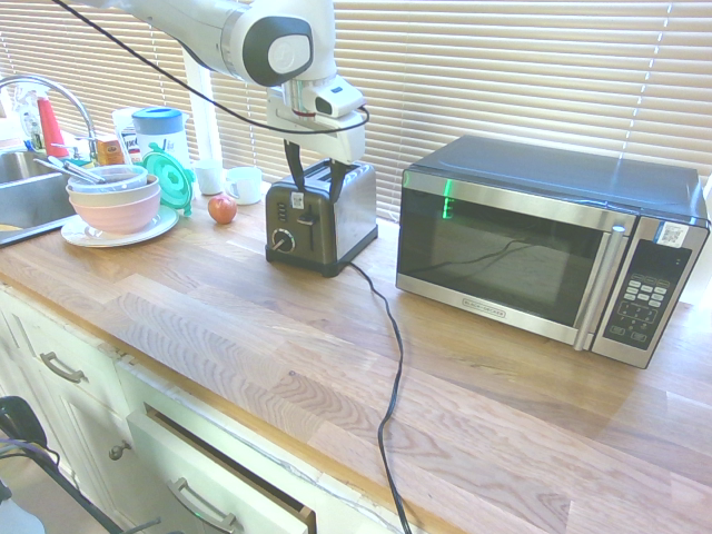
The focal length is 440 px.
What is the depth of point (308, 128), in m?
0.720
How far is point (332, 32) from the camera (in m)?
0.620
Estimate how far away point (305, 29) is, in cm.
56.9
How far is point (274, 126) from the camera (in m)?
0.773
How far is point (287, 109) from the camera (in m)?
0.732
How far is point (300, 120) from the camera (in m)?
0.726
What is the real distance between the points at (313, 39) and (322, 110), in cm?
9.8
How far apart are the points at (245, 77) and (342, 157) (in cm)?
19.1
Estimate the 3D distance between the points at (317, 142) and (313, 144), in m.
0.012
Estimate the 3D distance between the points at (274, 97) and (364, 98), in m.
0.164
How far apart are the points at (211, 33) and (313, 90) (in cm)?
15.0
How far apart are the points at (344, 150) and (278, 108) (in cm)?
14.9
